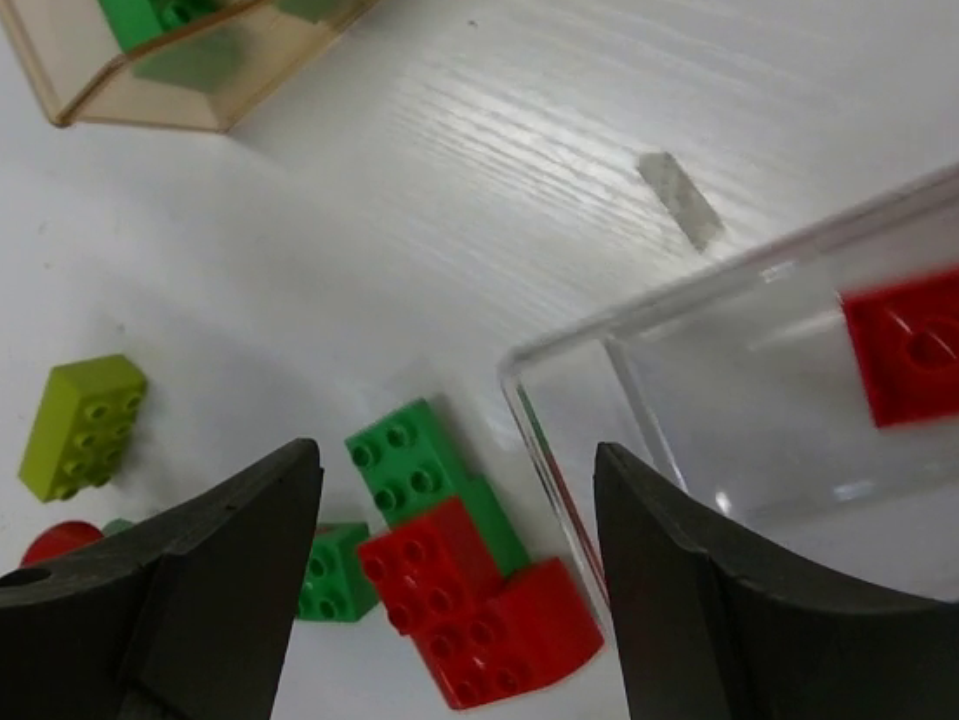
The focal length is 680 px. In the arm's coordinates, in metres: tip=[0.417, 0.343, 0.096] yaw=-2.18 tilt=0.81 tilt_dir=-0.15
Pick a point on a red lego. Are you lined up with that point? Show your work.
Red lego: pixel (935, 338)
Where the gripper would land, going straight down: (561, 397)
Offset right in the picture: about 0.094 m
Offset up in the picture: about 0.026 m
Picture right, in the arm's axes = (cos(yaw), sin(yaw)) = (cos(-2.18), sin(-2.18)) = (-0.572, -0.820)
Picture up, in the arm's axes = (-sin(yaw), cos(yaw)) = (0.820, -0.572)
Move = offset right * picture right + offset up * picture up = 0.094 * (-0.572, -0.820) + 0.026 * (0.820, -0.572) = (-0.032, -0.092) m
Goal = tip + move = (0.417, 0.343) + (-0.032, -0.092) = (0.385, 0.251) m
Length of the move = sqrt((-0.032)^2 + (-0.092)^2) = 0.097 m
Lined up (within 0.02 m)? 0.097 >= 0.02, so no
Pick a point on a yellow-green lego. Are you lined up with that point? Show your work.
Yellow-green lego: pixel (92, 399)
Where the gripper would land, going straight down: (561, 397)
Offset right in the picture: about -0.188 m
Offset up in the picture: about -0.013 m
Picture right, in the arm's axes = (cos(yaw), sin(yaw)) = (cos(-2.18), sin(-2.18)) = (-0.572, -0.820)
Picture up, in the arm's axes = (-sin(yaw), cos(yaw)) = (0.820, -0.572)
Move = offset right * picture right + offset up * picture up = -0.188 * (-0.572, -0.820) + (-0.013) * (0.820, -0.572) = (0.097, 0.162) m
Goal = tip + move = (0.417, 0.343) + (0.097, 0.162) = (0.514, 0.505) m
Length of the move = sqrt(0.097^2 + 0.162^2) = 0.189 m
Lined up (within 0.02 m)? 0.189 >= 0.02, so no
